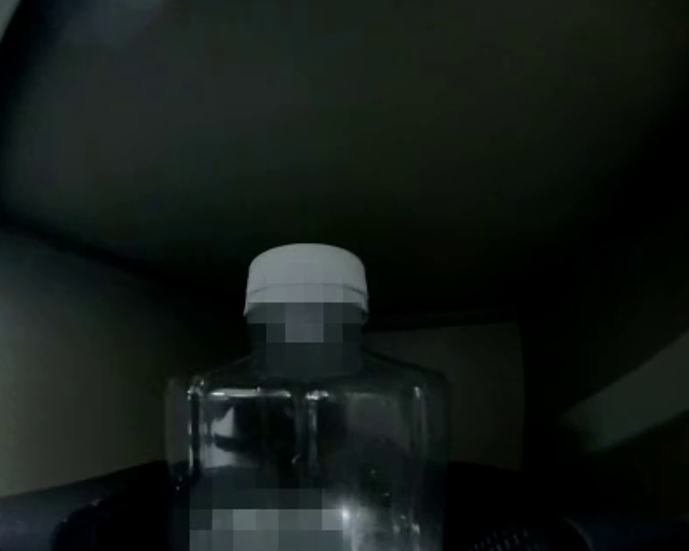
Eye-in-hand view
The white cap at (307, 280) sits 7.3 cm from the camera.
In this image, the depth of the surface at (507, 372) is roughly 25.3 cm.
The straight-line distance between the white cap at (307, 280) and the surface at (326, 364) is 2.4 cm.
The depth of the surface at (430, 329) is 28.7 cm.
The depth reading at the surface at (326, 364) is 6.5 cm.
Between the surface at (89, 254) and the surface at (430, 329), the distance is 30.6 cm.
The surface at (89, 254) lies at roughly 10.8 cm from the camera.
